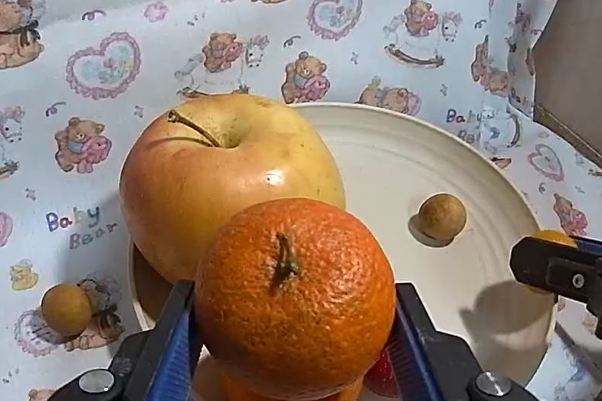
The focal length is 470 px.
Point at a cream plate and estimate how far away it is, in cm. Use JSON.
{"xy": [390, 150], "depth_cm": 26.9}
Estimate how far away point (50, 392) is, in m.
0.17
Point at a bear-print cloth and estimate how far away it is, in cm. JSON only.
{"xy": [24, 118], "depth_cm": 19.4}
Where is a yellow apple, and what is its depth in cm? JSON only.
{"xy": [227, 181], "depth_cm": 15.6}
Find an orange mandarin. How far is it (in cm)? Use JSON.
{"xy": [293, 297], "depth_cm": 9.5}
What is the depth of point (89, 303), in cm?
18.7
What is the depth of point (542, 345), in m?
0.16
